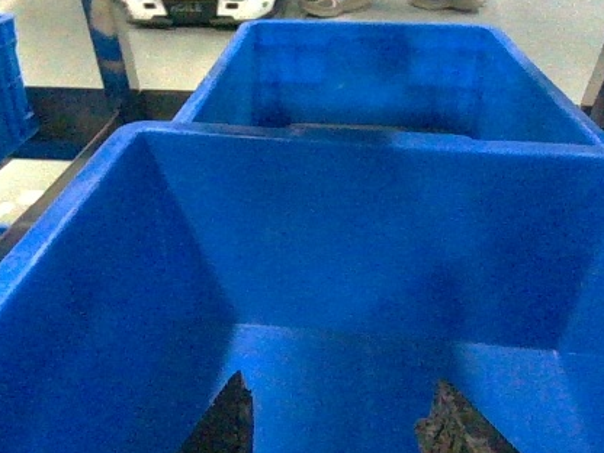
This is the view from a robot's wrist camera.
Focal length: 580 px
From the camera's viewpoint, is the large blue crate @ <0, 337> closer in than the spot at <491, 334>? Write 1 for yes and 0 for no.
1
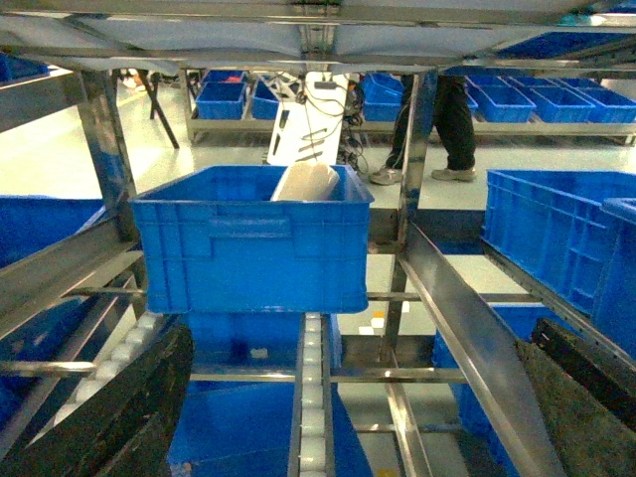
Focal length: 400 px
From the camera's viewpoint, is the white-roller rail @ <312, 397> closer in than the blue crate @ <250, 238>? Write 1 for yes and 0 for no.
1
